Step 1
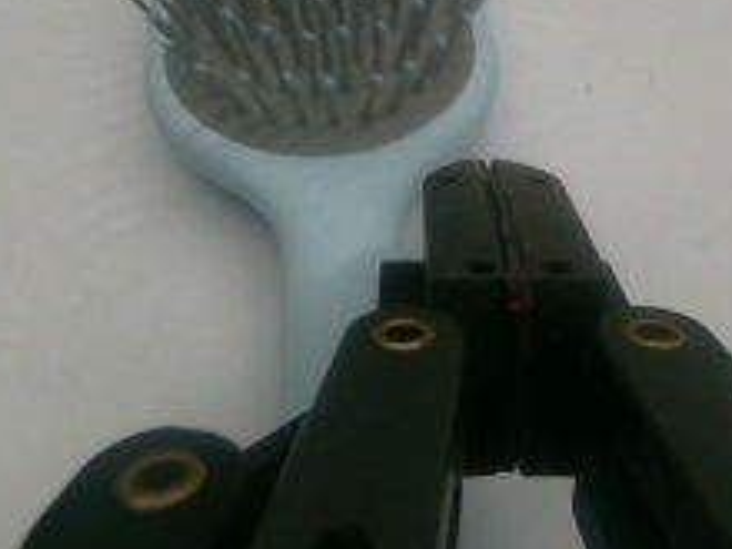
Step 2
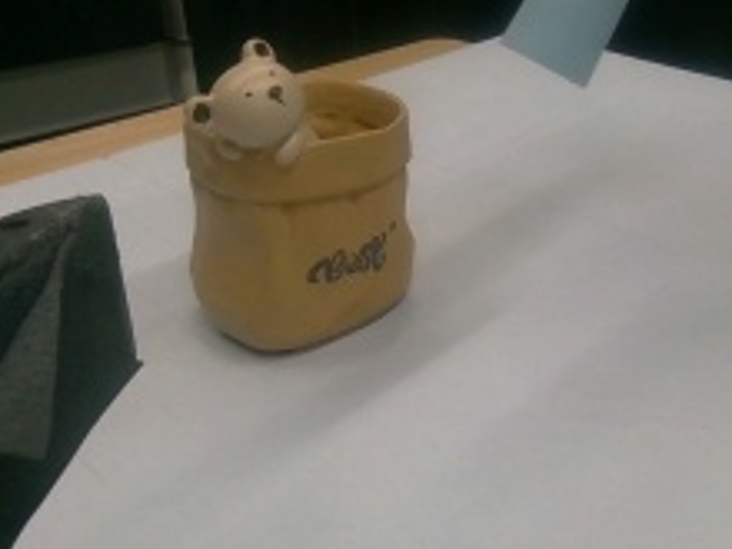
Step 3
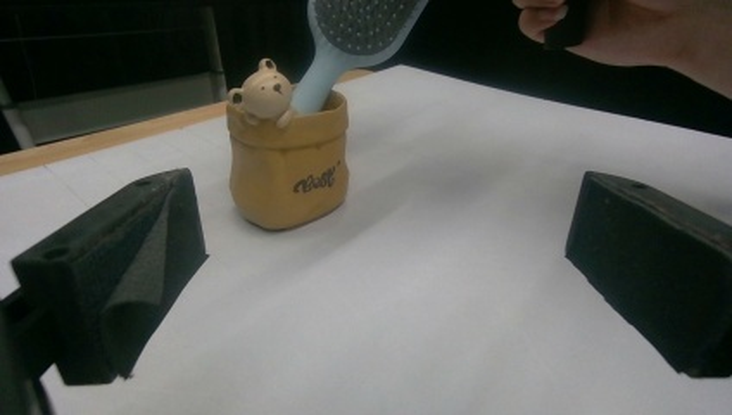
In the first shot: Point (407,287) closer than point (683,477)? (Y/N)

N.

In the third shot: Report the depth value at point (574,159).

Approximately 54.6 centimetres.

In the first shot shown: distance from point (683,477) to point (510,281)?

Approximately 3.7 centimetres.

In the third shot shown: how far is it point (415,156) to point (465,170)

Approximately 7.3 centimetres.

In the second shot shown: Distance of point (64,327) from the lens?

Approximately 9.2 centimetres.

